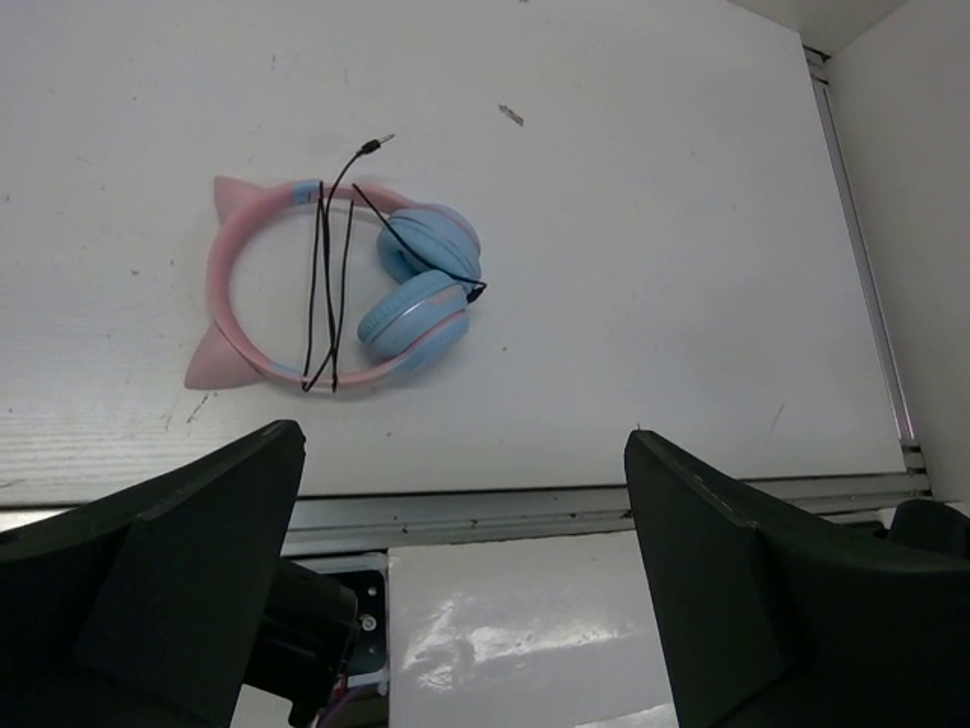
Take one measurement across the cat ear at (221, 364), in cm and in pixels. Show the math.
Physical size ≈ 4.0 cm
Endpoints: (196, 388), (237, 350)
Size in pixels = sqrt((237 - 196)^2 + (388 - 350)^2) = 56 px
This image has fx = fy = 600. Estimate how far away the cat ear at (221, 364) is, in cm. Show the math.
Distance = focal length * physical size / size in pixels = 600 * 4.0 / 56 = 42.9 cm
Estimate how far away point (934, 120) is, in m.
0.855
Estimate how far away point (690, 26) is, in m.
0.815
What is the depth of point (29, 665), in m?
0.063
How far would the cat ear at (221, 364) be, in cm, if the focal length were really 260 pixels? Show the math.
Distance = focal length * physical size / size in pixels = 260 * 4.0 / 56 = 18.6 cm
